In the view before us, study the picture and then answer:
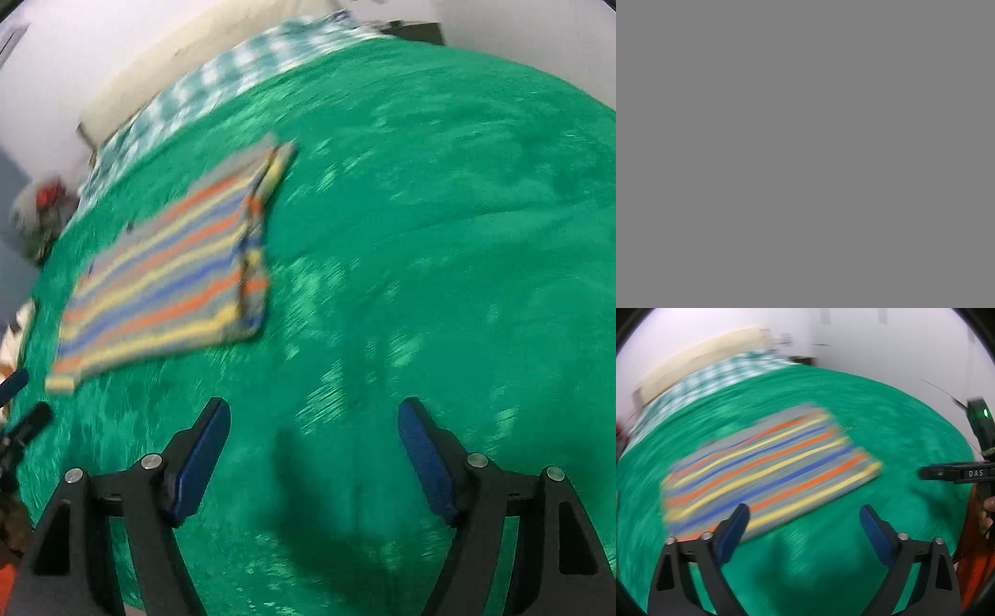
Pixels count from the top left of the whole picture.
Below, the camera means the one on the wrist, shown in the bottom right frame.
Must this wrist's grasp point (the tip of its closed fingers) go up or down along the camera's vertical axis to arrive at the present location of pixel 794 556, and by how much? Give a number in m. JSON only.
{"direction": "down", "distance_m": 0.067}

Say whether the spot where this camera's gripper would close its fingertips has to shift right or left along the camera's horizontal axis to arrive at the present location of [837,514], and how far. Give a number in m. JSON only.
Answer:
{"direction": "right", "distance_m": 0.042}

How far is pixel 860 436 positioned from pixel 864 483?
0.125m

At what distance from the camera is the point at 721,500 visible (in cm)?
19.0

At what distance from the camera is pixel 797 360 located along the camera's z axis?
1.374 meters

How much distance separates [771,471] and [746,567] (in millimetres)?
146

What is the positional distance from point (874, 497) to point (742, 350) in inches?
66.97

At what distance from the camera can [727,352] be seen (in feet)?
3.331

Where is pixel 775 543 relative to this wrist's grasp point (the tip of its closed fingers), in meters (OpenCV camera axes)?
(-0.034, 0.056, 0.022)

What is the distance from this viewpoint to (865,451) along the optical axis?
0.251 m

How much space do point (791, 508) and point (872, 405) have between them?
0.374 metres

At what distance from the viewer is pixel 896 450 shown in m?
0.250

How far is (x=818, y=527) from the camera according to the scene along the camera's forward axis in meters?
0.166

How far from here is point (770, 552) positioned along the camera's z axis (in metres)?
0.145

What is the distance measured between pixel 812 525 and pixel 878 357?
144.5cm

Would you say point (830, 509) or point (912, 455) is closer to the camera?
point (830, 509)

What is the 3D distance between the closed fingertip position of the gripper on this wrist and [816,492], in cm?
6.6

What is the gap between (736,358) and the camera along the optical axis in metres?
1.032

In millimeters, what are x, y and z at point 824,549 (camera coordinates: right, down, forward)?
(22, 95, 146)

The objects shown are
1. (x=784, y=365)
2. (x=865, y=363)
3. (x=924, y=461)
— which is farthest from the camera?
(x=865, y=363)

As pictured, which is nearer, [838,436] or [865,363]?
[838,436]

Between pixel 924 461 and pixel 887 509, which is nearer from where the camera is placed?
pixel 887 509

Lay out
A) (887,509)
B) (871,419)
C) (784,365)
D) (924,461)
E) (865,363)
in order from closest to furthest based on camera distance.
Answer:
(887,509)
(924,461)
(871,419)
(784,365)
(865,363)

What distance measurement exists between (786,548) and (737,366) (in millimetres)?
1440

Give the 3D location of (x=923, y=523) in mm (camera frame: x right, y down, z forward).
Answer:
(173, 84, 150)

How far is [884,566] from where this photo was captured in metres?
0.121

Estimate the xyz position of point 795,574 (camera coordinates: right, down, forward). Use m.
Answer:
(-0.010, 0.117, 0.127)
